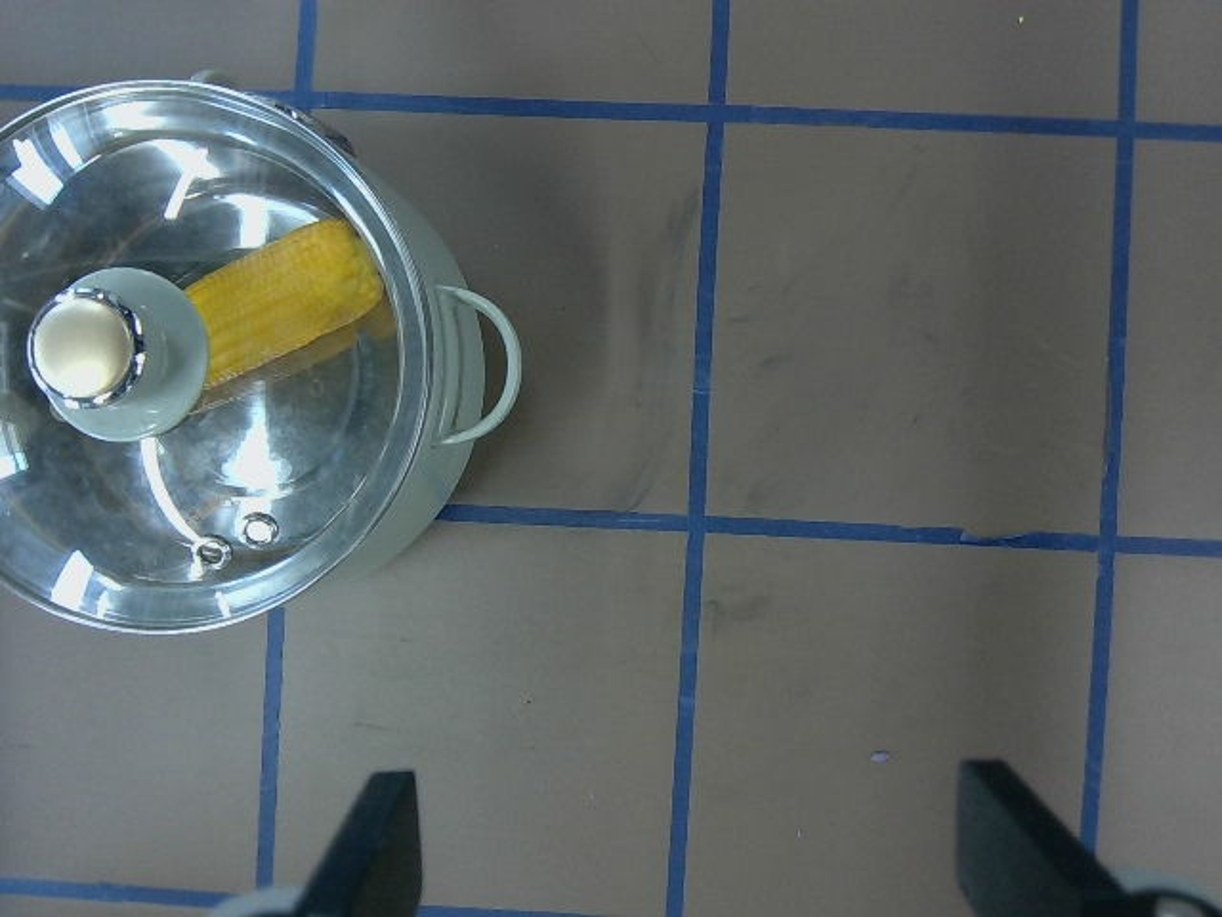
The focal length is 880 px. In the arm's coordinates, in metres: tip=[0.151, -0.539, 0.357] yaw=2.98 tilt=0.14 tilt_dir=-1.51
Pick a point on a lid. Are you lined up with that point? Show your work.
Lid: pixel (172, 501)
Where the gripper would land: (658, 582)
Gap right in the picture ≈ -0.230 m
Gap up in the picture ≈ 0.053 m
Picture right, in the arm's axes = (cos(yaw), sin(yaw)) = (cos(2.98), sin(2.98)) = (-0.987, 0.161)
Picture up, in the arm's axes = (-sin(yaw), cos(yaw)) = (-0.161, -0.987)
Move = gap right × picture right + gap up × picture up = -0.230 × (-0.987, 0.161) + 0.053 × (-0.161, -0.987) = (0.218, -0.089) m
Goal = tip + move = (0.151, -0.539) + (0.218, -0.089) = (0.369, -0.628) m
Length of the move = √(0.218² + (-0.089)²) = 0.235 m
Lined up (within 0.02 m)? 0.235 ≥ 0.02, so no
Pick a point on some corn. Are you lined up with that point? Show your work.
Corn: pixel (308, 285)
Where the gripper would land: (658, 582)
Gap right in the picture ≈ -0.164 m
Gap up in the picture ≈ 0.155 m
Picture right, in the arm's axes = (cos(yaw), sin(yaw)) = (cos(2.98), sin(2.98)) = (-0.987, 0.161)
Picture up, in the arm's axes = (-sin(yaw), cos(yaw)) = (-0.161, -0.987)
Move = gap right × picture right + gap up × picture up = -0.164 × (-0.987, 0.161) + 0.155 × (-0.161, -0.987) = (0.137, -0.179) m
Goal = tip + move = (0.151, -0.539) + (0.137, -0.179) = (0.288, -0.718) m
Length of the move = √(0.137² + (-0.179)²) = 0.225 m
Lined up (within 0.02 m)? 0.225 ≥ 0.02, so no
